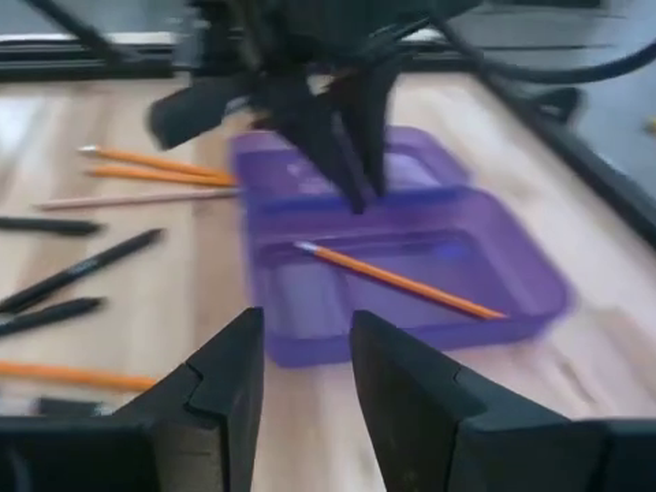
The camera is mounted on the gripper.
Q: Is the orange pencil seen at column 105, row 171 at a distance of less than 24 inches from the tips of the gripper fingers?
a: No
b: Yes
A: b
Q: In the left-right direction, how far is the black pen seen at column 33, row 294 from the fingers?
a: right: 7.3 inches
b: left: 7.3 inches
A: b
Q: Along the gripper's forward direction, how far do the fingertips have left to the black pen seen at column 33, row 294?
a: 7.8 inches
b: 4.4 inches
A: a
